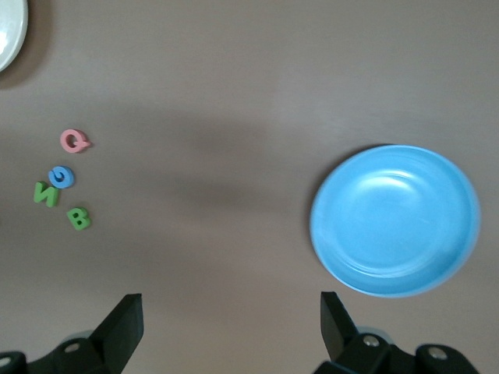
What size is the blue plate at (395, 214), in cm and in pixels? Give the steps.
Physical size ~ 20.2 cm
Edge pixels: (310, 220), (479, 220)
Apparent size = 479 - 310 = 169 px
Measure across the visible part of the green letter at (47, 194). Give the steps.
Physical size ~ 3.5 cm
Edge pixels: (34, 190), (57, 198)
Apparent size = sqrt((57 - 34)**2 + (198 - 190)**2) = 24 px
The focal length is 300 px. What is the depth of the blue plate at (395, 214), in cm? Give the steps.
Distance from the camera = focal length * physical size / apparent size = 300 * 20.2 / 169 = 35.9 cm
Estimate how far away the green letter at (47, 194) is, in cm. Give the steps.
Distance from the camera = focal length * physical size / apparent size = 300 * 3.5 / 24 = 43.8 cm
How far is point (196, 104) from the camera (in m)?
0.39
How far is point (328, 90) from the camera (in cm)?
37.1
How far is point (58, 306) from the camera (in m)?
0.47
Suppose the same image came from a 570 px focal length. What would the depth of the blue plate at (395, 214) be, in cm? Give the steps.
Distance from the camera = focal length * physical size / apparent size = 570 * 20.2 / 169 = 68.1 cm
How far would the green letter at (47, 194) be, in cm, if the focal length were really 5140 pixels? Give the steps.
Distance from the camera = focal length * physical size / apparent size = 5140 * 3.5 / 24 = 749.6 cm
